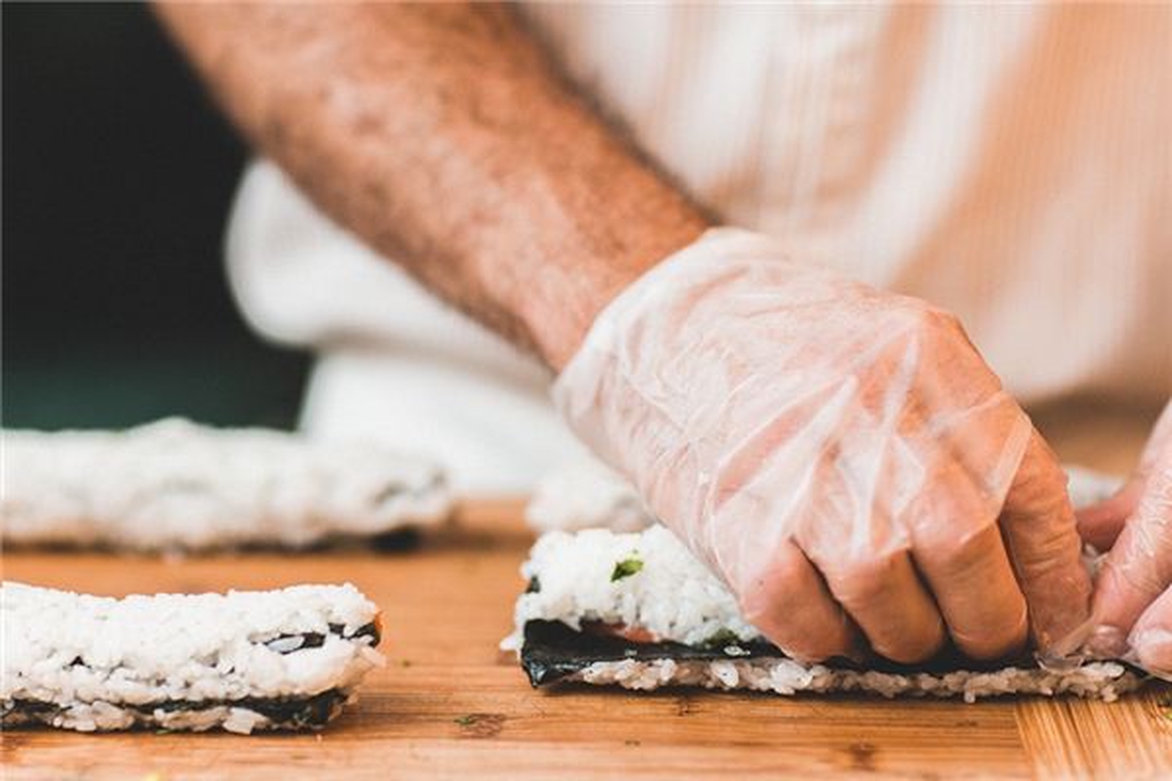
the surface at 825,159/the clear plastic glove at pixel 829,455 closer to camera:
The clear plastic glove at pixel 829,455
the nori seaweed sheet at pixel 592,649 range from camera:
0.785 metres
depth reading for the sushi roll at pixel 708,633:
0.782 metres
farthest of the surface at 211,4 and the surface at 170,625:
The surface at 211,4
